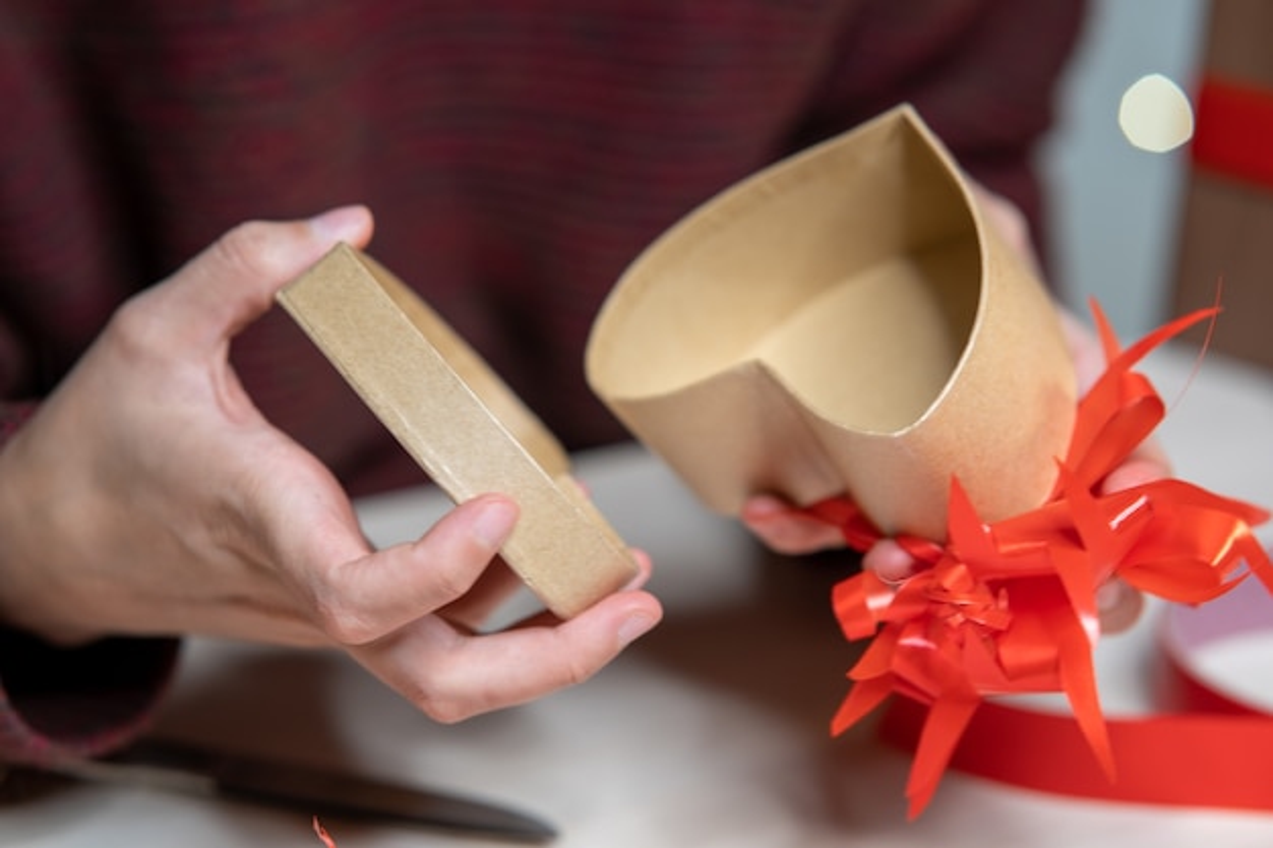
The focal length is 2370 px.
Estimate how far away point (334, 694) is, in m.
0.598
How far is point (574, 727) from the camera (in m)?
0.585
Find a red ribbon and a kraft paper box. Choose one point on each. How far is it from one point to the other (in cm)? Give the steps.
Red ribbon: at (1036, 578), depth: about 49.9 cm
Kraft paper box: at (842, 338), depth: about 58.0 cm
Offset in the image plane: about 6.3 cm
Depth offset = 58.0 - 49.9 = 8.1 cm
Total distance = sqrt(offset in the image plane^2 + depth offset^2) = sqrt(6.3^2 + 8.1^2) = 10.3 cm
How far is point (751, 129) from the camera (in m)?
0.720
